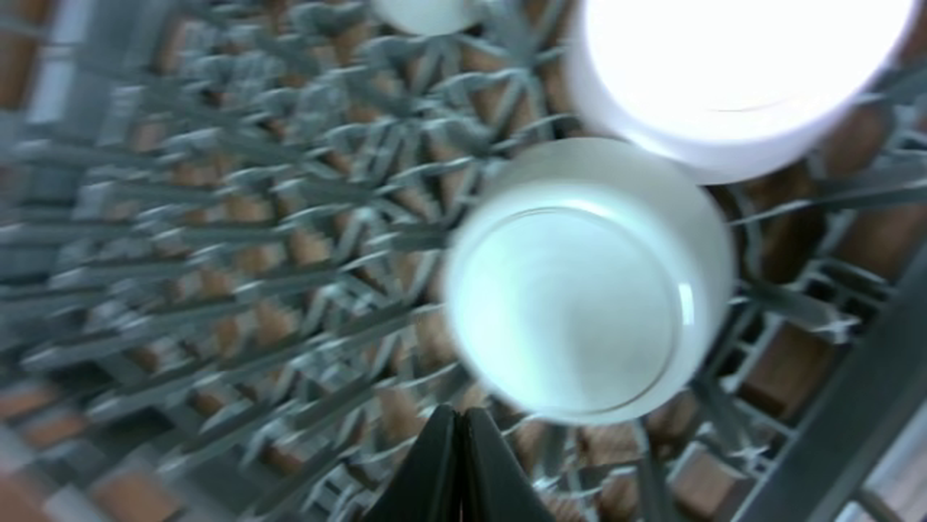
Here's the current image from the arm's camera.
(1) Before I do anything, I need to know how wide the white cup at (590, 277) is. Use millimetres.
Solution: 97 mm
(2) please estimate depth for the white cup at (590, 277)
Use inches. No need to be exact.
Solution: 6 in
